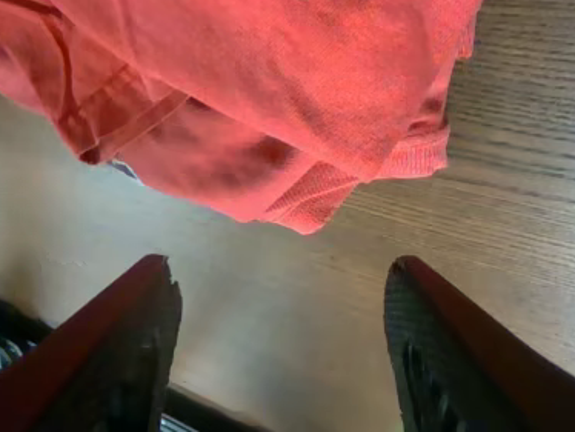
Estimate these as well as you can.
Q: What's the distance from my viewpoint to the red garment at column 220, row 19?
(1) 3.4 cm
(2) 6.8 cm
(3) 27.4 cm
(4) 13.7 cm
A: (4) 13.7 cm
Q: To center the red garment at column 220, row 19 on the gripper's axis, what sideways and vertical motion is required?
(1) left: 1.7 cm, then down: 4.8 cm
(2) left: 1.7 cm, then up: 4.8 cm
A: (2) left: 1.7 cm, then up: 4.8 cm
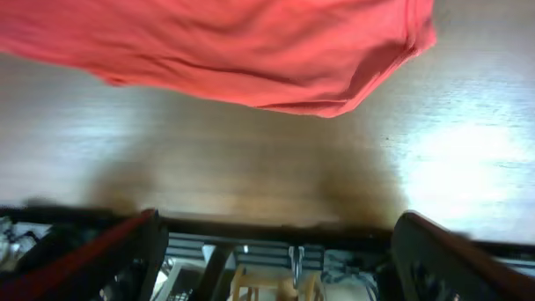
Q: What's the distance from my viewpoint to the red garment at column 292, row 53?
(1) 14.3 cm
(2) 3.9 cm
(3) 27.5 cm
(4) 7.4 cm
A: (3) 27.5 cm
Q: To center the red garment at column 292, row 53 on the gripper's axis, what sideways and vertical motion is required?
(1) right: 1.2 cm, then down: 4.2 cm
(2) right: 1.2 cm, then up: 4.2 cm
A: (2) right: 1.2 cm, then up: 4.2 cm
